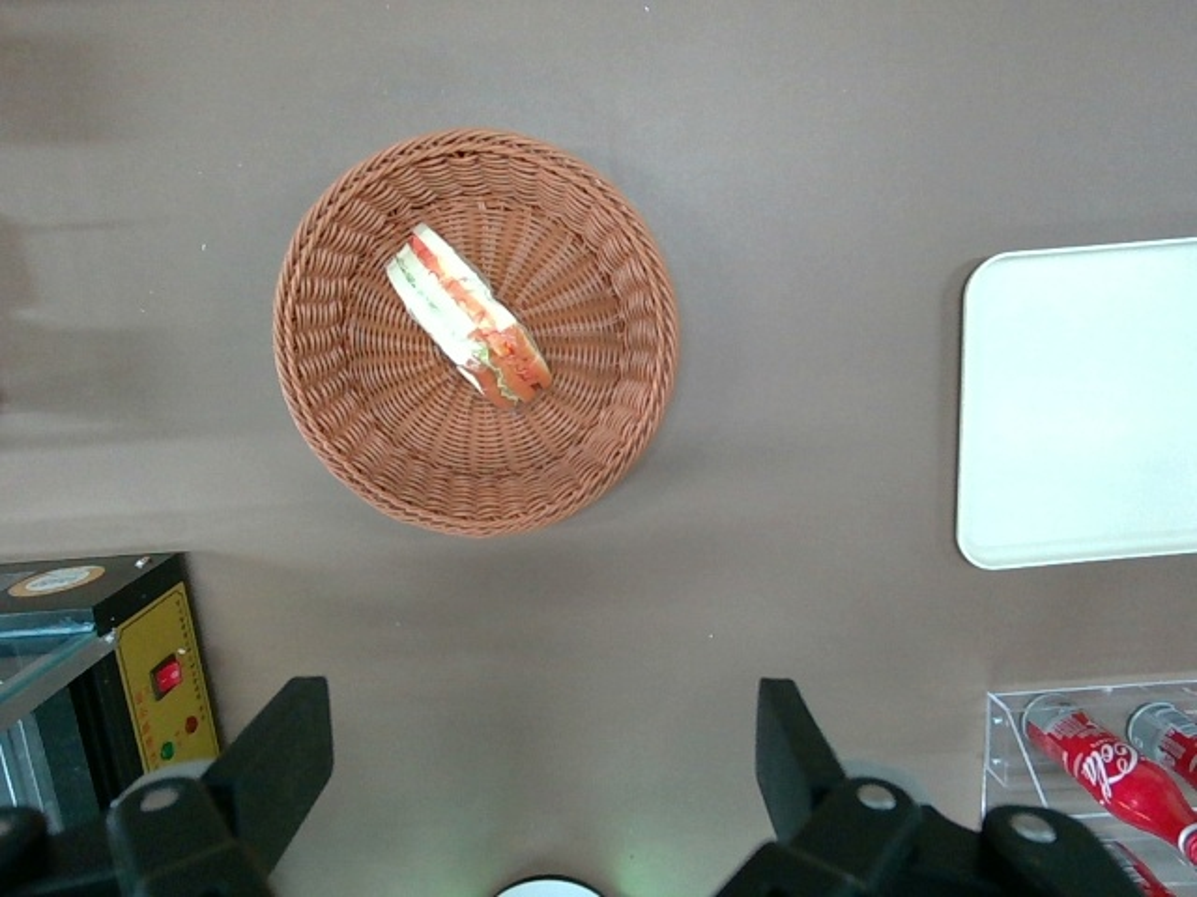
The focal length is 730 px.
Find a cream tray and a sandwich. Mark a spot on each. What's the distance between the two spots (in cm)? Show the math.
Cream tray: pixel (1078, 402), depth ≈ 60.1 cm
Sandwich: pixel (470, 318), depth ≈ 46.6 cm
Offset in the image plane ≈ 48.3 cm
Depth offset = 60.1 - 46.6 = 13.5 cm
Distance = √(offset in the image plane² + depth offset²) = √(48.3² + 13.5²) = 50.2 cm
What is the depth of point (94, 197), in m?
0.551
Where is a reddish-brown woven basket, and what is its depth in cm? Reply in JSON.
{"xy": [356, 451], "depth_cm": 55.8}
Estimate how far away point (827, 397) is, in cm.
59.7
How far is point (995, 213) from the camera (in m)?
0.567
